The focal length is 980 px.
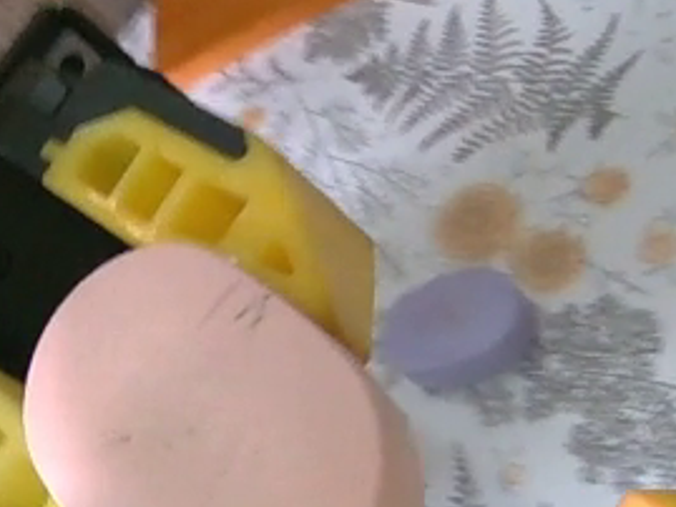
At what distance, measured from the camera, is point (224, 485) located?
0.122 metres

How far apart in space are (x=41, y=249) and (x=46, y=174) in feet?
0.105

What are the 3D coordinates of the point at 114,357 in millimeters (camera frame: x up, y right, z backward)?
(-14, -30, -132)

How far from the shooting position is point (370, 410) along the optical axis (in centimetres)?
12.4

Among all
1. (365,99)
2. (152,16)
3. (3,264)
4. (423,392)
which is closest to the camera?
(3,264)

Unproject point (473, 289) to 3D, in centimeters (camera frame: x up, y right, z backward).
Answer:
(-1.4, 5.2, -40.0)

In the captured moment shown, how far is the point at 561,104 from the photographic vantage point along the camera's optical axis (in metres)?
0.459

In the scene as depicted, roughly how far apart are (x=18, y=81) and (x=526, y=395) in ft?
0.872

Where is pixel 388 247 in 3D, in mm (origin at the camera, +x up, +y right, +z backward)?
(4, 22, -467)

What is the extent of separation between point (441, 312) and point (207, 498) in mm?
286

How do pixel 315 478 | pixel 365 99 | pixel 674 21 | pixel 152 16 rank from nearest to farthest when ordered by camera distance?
pixel 315 478 < pixel 674 21 < pixel 365 99 < pixel 152 16

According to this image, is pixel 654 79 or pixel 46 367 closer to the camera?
pixel 46 367

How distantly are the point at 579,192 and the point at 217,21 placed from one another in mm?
275

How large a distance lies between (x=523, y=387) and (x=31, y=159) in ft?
0.876

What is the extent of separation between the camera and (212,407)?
0.125m

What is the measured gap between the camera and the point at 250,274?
13.6cm

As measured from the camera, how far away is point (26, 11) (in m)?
0.722

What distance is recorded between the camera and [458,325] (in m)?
0.395

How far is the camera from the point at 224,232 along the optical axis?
0.516 feet

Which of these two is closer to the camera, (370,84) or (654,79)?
(654,79)

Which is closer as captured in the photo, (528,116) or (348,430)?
(348,430)

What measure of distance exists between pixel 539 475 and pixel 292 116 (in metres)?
0.253

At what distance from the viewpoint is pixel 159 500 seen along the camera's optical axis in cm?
12.3
